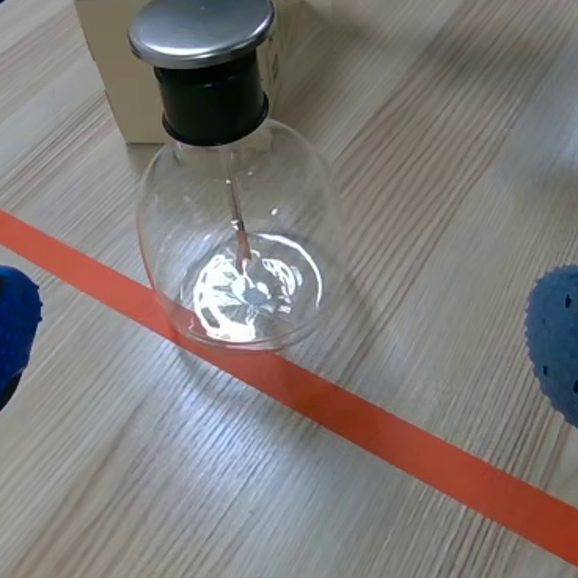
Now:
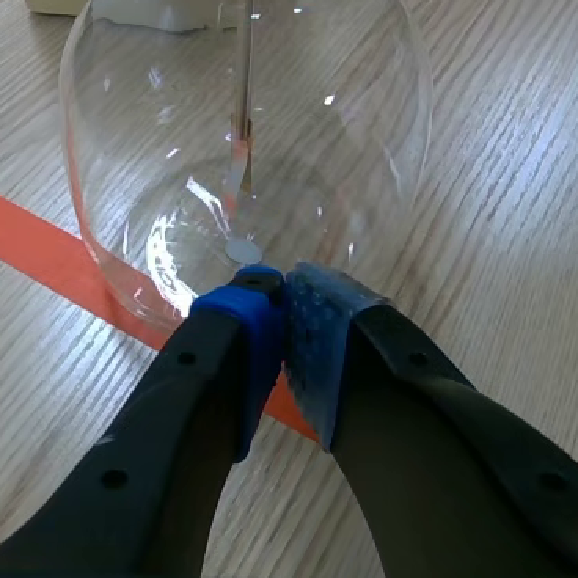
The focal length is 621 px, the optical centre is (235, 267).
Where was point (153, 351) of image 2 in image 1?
[198, 358]
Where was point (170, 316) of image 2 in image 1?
[210, 337]
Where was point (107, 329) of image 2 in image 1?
[171, 345]
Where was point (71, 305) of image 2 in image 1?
[150, 332]
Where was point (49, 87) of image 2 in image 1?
[138, 193]
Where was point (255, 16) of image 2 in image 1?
[227, 176]
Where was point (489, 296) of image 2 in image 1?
[414, 319]
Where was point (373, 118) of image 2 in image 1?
[348, 202]
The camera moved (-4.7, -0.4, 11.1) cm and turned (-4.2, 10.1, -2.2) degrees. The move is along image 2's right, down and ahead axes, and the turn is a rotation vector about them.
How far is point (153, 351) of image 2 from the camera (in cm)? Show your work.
Same point in image 1: (198, 358)
Lens distortion: small
With the camera's turn undone = (198, 358) rotated by (4.2, -10.1, 2.2) degrees = (84, 310)
Disparity in x = 84 − 153 = -69 px
Pixels from centre = 84 − 235 = -151 px
Depth = (focal length × move right − pixels from centre × move ahead) ÷ disparity = (621 × (-4.7) − (-151) × 11.1) ÷ (-69) = (-2918.7 − (-1676.1)) ÷ (-69) = -1242.6 ÷ (-69) = 18.0 cm
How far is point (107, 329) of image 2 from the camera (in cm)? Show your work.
Same point in image 1: (171, 345)
Lens distortion: small
With the camera's turn undone = (171, 345) rotated by (4.2, -10.1, 2.2) degrees = (56, 296)
Disparity in x = 56 − 107 = -51 px
Pixels from centre = 56 − 235 = -179 px
Depth = (focal length × move right − pixels from centre × move ahead) ÷ disparity = (621 × (-4.7) − (-179) × 11.1) ÷ (-51) = (-2918.7 − (-1986.9)) ÷ (-51) = -931.8 ÷ (-51) = 18.3 cm
